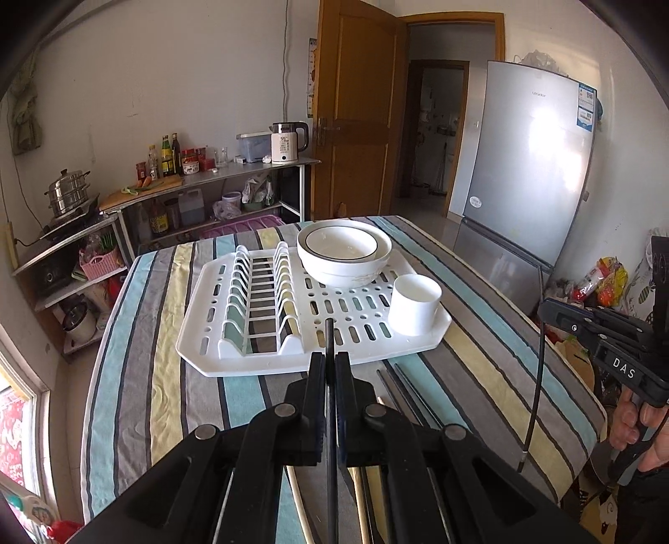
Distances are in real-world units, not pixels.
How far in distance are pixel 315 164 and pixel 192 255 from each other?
1.189m

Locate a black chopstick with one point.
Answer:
(330, 356)

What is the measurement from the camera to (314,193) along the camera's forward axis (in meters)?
1.558

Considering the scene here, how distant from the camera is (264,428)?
0.070 metres

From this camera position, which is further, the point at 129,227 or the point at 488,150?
the point at 129,227

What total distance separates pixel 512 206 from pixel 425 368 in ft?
2.930

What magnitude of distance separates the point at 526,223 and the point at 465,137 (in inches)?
85.14

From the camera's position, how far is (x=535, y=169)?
651 mm

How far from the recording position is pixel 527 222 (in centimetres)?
76.6

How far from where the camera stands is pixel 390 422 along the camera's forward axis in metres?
0.073

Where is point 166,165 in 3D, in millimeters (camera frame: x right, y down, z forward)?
(-970, -749, 1146)

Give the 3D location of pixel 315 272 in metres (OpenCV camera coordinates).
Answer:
(-0.024, -0.031, 0.389)

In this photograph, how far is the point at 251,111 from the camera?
130.3cm

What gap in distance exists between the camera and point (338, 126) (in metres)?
1.357

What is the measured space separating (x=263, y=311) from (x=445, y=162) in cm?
404.1

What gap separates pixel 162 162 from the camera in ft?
3.700

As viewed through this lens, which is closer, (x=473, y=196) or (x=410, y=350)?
(x=410, y=350)

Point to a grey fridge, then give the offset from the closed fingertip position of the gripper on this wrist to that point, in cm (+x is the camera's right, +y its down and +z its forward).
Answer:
(531, 159), offset (75.3, -53.6, 51.7)

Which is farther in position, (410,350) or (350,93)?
(350,93)

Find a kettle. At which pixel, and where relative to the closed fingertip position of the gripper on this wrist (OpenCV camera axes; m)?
[289, 142], offset (-0.224, -0.825, 1.048)

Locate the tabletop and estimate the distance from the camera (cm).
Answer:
(167, 377), 27.3 cm
